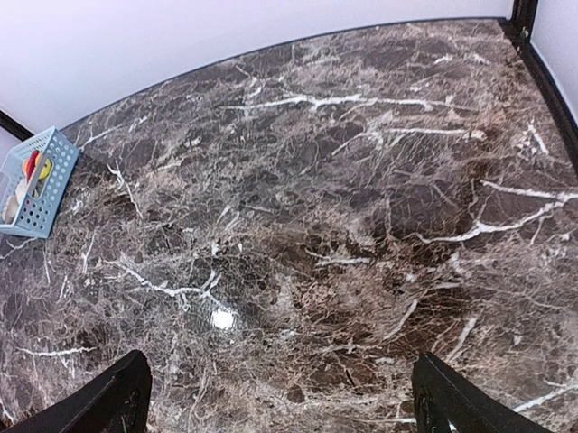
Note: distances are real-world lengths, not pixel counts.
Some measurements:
The direct distance between the spot at column 323, row 300 and the spot at column 264, row 123 works out to 0.226 m.
The spot at column 264, row 123 appears at a camera distance of 0.371 m.
The distance between the lens and the spot at column 116, row 348 is 0.318 m.
Of the spot at column 314, row 213 and the spot at column 485, row 334, the camera is farther from the spot at column 314, row 213.
Of the two, the spot at column 47, row 267 and the spot at column 310, row 345, the farther is the spot at column 47, row 267.
Along the camera's viewing axis, the spot at column 323, row 300 is 0.262 m out.
The distance from the spot at column 47, row 267 to the spot at column 314, row 213 is 0.477 m.
